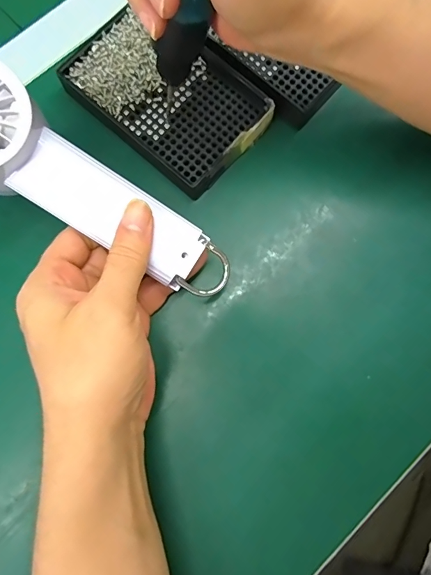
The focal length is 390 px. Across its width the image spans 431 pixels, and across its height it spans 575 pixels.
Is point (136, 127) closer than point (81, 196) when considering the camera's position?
No

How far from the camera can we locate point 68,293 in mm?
208

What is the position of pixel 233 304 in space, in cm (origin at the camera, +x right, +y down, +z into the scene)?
(1.3, 1.2, 27.9)

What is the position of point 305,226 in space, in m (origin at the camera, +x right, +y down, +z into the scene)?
(0.066, -0.046, 0.285)

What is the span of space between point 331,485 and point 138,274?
257 millimetres

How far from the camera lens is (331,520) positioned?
0.327 m

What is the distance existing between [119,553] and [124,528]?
1.0 cm

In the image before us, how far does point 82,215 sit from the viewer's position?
0.227 meters

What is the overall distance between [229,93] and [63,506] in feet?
0.913

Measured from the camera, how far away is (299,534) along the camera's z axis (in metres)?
0.314

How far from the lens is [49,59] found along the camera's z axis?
11.55 inches

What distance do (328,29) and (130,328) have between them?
0.558 ft

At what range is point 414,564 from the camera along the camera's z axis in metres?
0.373

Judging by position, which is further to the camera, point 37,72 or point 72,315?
point 37,72

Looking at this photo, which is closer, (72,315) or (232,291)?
(72,315)

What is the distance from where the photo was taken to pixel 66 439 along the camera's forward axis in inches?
7.57

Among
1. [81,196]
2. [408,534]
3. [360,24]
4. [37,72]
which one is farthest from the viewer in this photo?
[408,534]

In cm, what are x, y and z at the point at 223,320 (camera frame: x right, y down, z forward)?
(0.5, 2.3, 27.9)

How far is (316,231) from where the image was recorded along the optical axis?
0.932ft

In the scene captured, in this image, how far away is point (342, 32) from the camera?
6.91 inches

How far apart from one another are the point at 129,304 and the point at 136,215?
5.0 centimetres

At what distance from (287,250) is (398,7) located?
15.3 cm

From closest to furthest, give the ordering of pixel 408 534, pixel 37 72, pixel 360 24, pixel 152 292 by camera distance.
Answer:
1. pixel 360 24
2. pixel 152 292
3. pixel 37 72
4. pixel 408 534
